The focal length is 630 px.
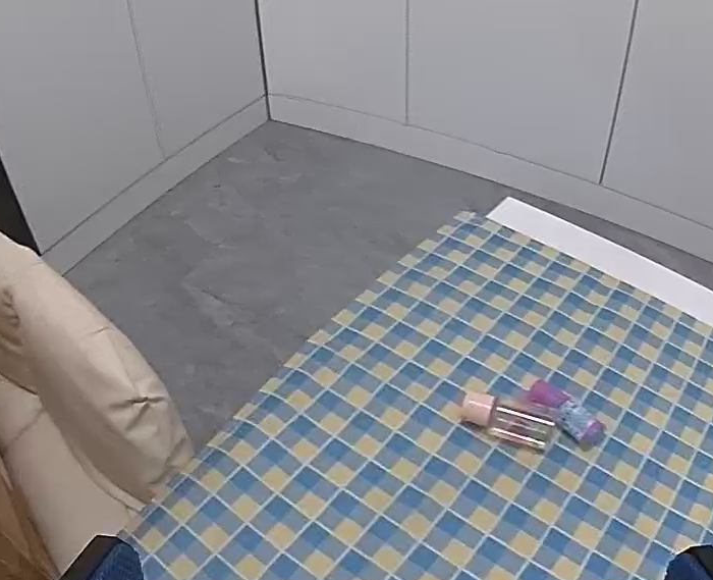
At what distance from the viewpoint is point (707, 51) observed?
0.904 m

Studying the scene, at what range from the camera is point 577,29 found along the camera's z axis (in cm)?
103.1

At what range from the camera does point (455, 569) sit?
0.322 meters

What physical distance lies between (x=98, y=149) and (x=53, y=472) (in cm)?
95.6

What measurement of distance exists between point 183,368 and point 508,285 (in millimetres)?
737

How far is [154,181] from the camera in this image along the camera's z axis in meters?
1.402

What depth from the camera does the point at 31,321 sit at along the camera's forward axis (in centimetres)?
40.3

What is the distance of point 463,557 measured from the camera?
12.86 inches

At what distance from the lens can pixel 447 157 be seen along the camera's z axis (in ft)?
4.603

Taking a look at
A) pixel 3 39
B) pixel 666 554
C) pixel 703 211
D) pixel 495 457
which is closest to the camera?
pixel 666 554

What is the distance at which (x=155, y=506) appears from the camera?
0.365 m

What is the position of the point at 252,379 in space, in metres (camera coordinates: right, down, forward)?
(-0.177, 0.149, 1.036)

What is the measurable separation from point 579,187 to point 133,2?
99.8 cm

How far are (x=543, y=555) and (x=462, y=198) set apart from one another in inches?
43.30

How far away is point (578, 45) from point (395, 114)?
0.483m

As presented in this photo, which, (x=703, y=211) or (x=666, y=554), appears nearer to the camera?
(x=666, y=554)

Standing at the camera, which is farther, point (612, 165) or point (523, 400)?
point (612, 165)

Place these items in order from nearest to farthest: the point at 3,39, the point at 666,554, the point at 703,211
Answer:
the point at 666,554
the point at 3,39
the point at 703,211

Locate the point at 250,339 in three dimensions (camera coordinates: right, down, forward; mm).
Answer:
(-191, 87, 1103)

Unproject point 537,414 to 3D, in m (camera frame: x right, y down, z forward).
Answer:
(0.115, 0.077, 0.378)

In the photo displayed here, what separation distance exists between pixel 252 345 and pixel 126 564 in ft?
3.310

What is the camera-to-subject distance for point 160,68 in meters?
1.261

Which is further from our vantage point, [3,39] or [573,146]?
[573,146]
